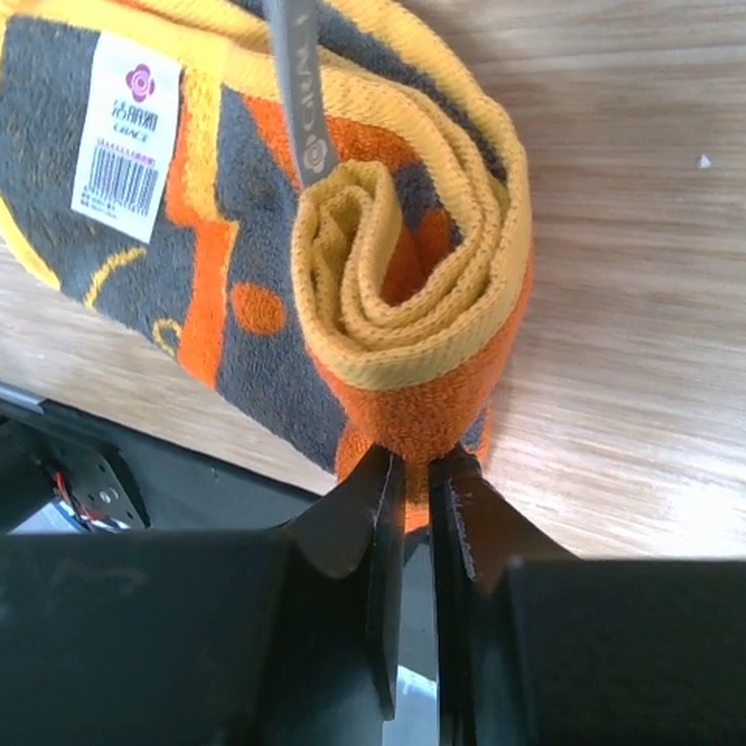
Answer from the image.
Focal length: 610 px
The range from the camera to the grey tag is 119 millimeters.
The side-to-side move that centers the gripper on the grey tag is 25 millimeters left.
Right now, the white barcode label seen at (132, 115) is 118 millimeters from the gripper tips.
